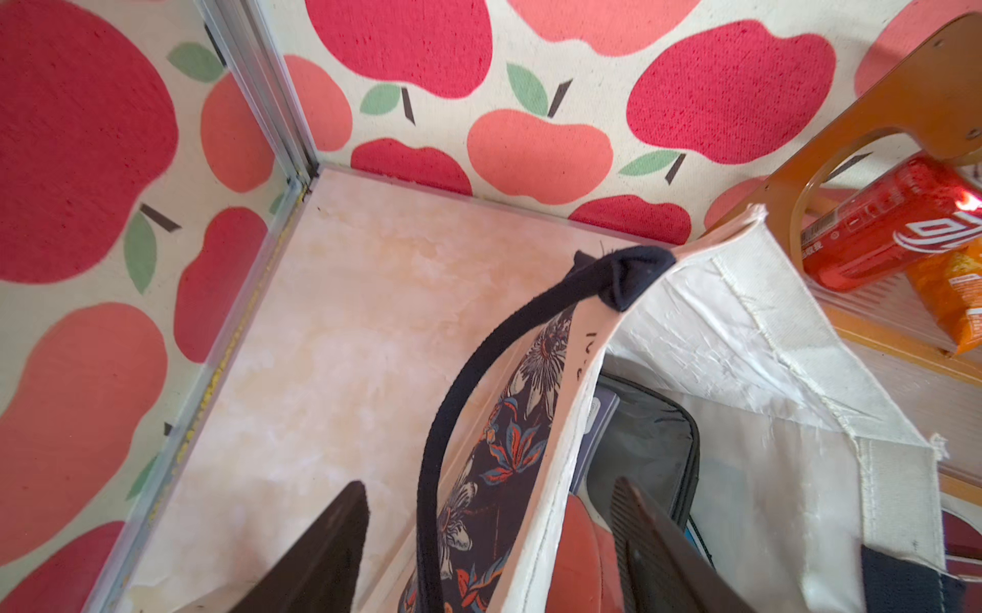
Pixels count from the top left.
The gap from the gripper tips to the canvas bag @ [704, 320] is around 195 mm.
